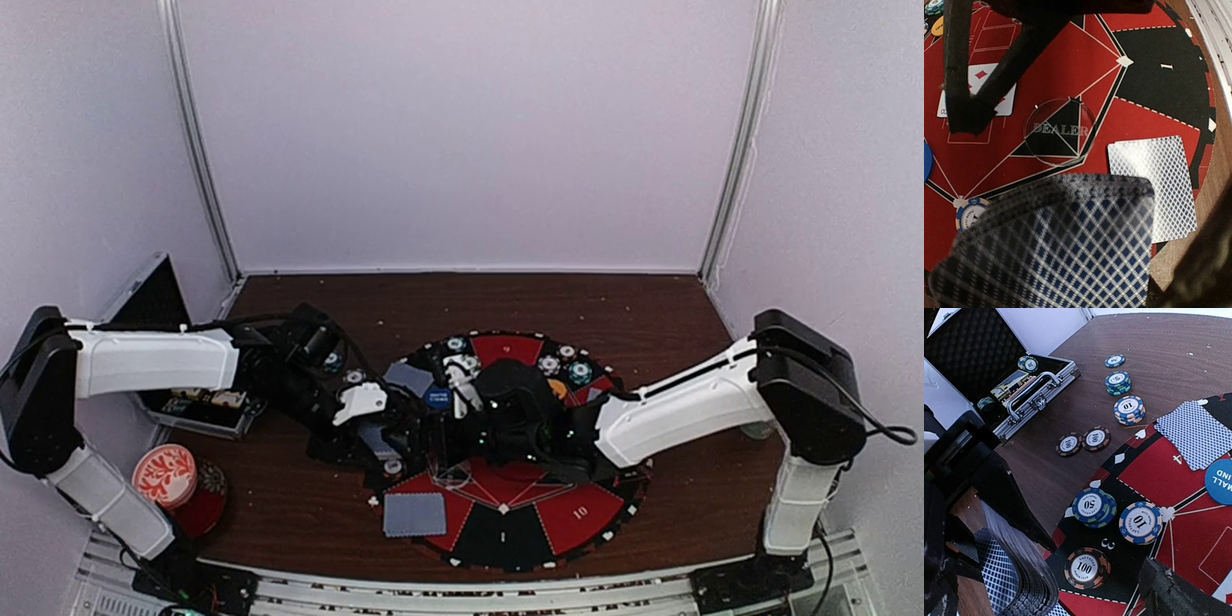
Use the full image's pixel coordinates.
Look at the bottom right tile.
1. Would the gripper have to move left or right to meet the open metal case seen at (1031, 394)?
Left
2. Point the gripper at the open metal case seen at (1031, 394): going by the camera picture, up or down?
Up
3. How far away along the pointing direction is the open metal case seen at (1031, 394) from the gripper fingertips, in cm? Roughly is fine.
32 cm
